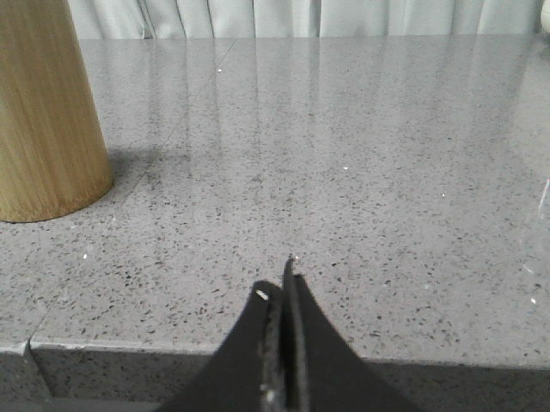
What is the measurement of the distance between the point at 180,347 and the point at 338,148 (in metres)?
0.214

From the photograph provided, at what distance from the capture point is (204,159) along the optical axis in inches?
13.06

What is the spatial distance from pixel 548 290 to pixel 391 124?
0.211 m

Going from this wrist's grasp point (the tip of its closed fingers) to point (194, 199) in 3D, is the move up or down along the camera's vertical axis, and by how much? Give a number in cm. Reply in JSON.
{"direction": "up", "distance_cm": 3.0}

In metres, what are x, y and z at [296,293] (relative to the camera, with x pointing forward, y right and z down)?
(0.102, 0.006, 0.024)

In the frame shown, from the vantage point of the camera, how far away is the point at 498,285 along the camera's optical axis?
0.205m

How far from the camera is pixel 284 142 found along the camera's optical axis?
356 mm

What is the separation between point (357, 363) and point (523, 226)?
215 mm

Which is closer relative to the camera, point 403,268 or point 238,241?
point 403,268

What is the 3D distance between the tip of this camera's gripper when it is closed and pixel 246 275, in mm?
101

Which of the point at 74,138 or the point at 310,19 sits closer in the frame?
the point at 74,138

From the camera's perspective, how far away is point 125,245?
0.789 feet

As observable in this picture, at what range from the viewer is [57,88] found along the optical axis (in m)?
0.236

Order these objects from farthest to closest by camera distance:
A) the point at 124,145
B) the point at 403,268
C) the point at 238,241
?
1. the point at 124,145
2. the point at 238,241
3. the point at 403,268

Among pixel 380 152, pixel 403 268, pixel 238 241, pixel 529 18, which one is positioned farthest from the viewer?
pixel 529 18

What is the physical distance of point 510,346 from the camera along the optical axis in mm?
175

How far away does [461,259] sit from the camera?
0.222 meters

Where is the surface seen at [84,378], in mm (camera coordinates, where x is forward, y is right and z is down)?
(188, -83, 80)

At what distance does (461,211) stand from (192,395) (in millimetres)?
234

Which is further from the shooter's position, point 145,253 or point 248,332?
point 145,253

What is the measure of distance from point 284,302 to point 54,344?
134mm

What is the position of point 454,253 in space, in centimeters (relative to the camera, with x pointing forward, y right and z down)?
(22.6, 9.7, 3.1)

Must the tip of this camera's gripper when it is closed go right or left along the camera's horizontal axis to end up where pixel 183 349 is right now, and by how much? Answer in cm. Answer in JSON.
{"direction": "left", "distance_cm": 4.0}

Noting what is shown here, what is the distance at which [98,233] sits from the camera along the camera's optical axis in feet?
0.820

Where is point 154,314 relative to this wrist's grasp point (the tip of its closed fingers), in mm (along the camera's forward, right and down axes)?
(79, -57, 22)

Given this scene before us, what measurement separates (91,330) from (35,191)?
4.19 inches

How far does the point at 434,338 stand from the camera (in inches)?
7.07
